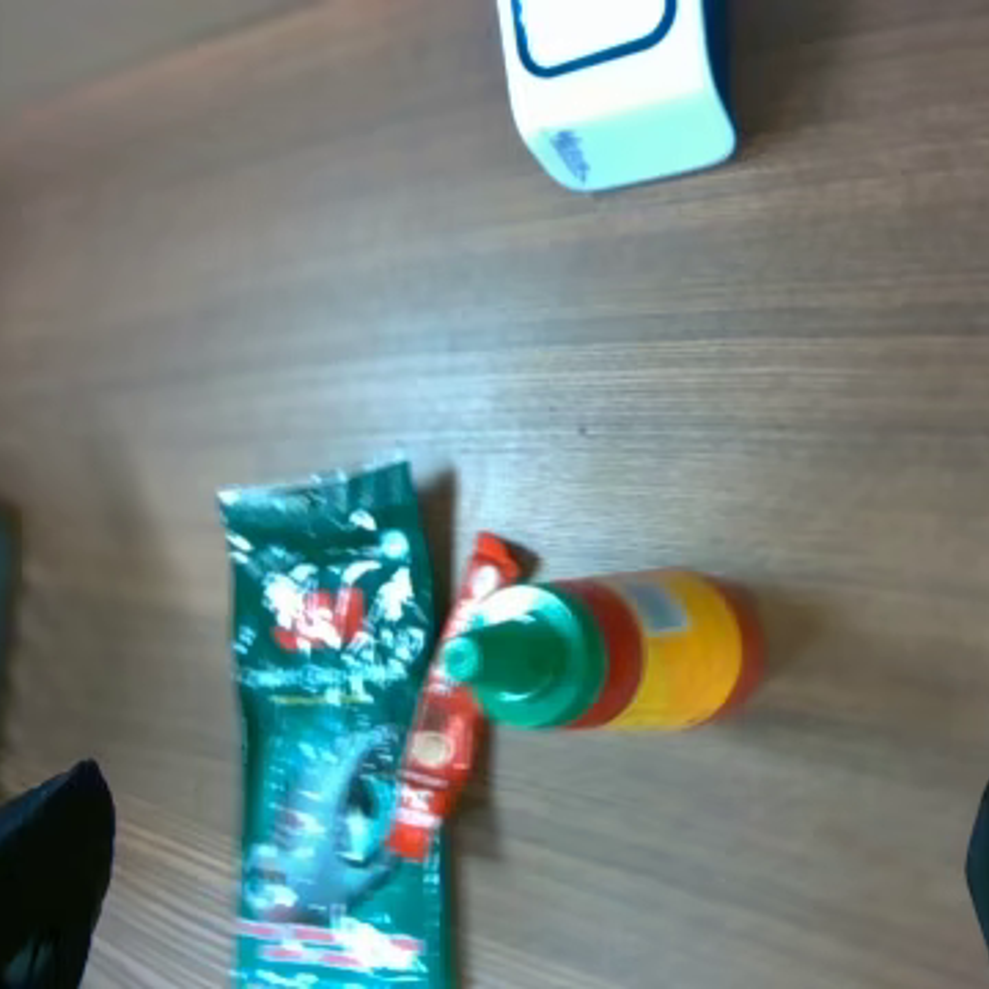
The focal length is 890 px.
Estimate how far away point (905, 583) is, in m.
0.342
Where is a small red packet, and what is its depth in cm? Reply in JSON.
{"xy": [449, 715], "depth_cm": 41.8}
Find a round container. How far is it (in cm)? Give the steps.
Position in the image: (624, 649)
Endpoints: (593, 577), (610, 727)
Span in the image = √((610 - 593)² + (727 - 577)²) = 151 px
Actual span ≈ 4.7 cm
Distance = focal length · actual span / span in the image = 890 · 4.7 / 151 = 27.7 cm
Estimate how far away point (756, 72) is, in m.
0.399
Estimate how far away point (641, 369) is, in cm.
41.0
